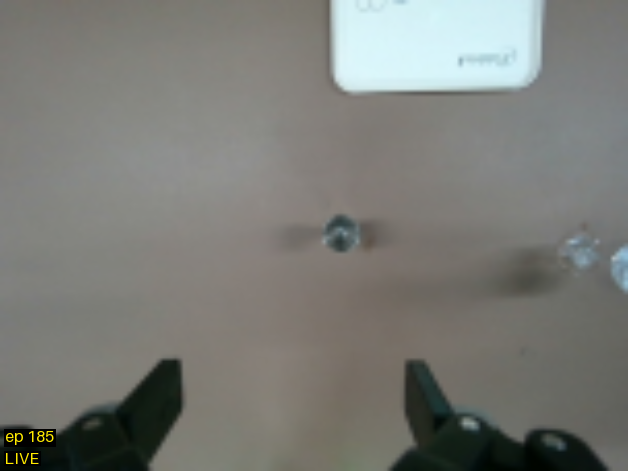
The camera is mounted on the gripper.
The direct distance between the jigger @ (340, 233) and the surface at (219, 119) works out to 25.9 centimetres.
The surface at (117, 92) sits 59.0 centimetres from the camera.
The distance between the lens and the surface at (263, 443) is 66.1 centimetres.
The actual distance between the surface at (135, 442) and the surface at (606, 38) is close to 75.1 centimetres.
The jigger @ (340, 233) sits 56.9 centimetres from the camera.
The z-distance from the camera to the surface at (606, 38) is 56.2 centimetres.
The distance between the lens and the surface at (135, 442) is 11.7 centimetres.
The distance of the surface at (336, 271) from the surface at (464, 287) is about 21.1 centimetres.
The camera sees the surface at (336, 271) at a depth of 62.0 centimetres.
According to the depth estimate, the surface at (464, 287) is 61.7 centimetres from the camera.
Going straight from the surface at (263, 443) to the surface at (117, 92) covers 62.9 centimetres.
